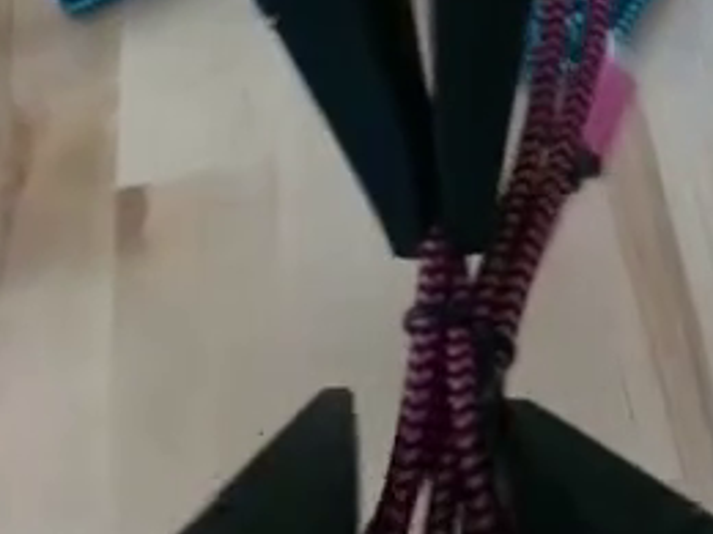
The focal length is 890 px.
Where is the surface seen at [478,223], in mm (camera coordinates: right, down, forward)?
(14, -5, 103)

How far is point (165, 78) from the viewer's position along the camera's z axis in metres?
0.23

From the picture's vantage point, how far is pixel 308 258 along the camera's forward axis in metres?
0.20

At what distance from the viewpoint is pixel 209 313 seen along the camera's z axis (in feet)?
0.66

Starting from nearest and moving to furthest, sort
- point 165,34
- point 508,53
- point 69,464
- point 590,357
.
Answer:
point 508,53 → point 590,357 → point 69,464 → point 165,34

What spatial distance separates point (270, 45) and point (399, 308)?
0.269 ft

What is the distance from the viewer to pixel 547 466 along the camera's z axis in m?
0.08

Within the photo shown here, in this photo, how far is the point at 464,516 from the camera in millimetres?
102

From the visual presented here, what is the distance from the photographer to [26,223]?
22.6cm

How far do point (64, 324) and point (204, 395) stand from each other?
0.140 ft

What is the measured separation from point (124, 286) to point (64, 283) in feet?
0.06

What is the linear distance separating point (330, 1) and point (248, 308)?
0.383 ft

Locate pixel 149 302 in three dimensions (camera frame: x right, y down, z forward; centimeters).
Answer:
(-4.8, 0.8, 20.6)

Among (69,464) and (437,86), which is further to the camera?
(69,464)

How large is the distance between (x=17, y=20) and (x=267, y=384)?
0.464ft

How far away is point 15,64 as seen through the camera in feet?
0.82

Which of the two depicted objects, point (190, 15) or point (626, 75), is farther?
point (190, 15)

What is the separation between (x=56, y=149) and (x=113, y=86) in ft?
0.07

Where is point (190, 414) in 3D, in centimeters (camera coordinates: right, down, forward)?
(-3.6, 3.2, 19.1)

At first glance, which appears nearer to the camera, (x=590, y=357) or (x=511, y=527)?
(x=511, y=527)

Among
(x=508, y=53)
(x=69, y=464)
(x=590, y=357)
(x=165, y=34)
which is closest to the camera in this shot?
(x=508, y=53)

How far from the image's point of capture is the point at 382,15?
3.58 inches

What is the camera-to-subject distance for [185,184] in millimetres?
218
